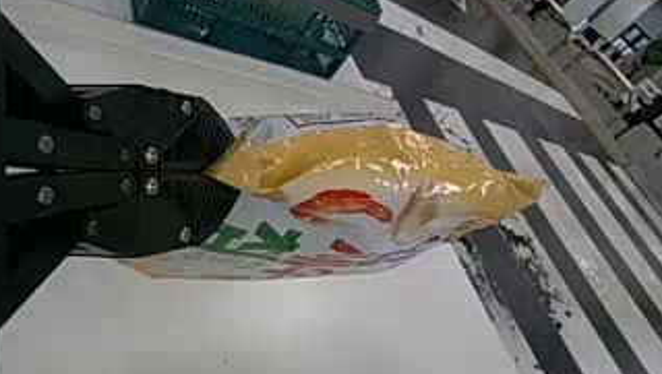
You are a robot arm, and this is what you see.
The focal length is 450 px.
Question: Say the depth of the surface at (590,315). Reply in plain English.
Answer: 2.463 m or so.

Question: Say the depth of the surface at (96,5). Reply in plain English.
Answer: 0.579 m or so.

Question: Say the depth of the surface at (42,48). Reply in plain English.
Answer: 0.476 m or so.

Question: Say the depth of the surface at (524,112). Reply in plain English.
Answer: 4.306 m or so.

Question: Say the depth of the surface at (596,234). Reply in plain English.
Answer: 3.359 m or so.

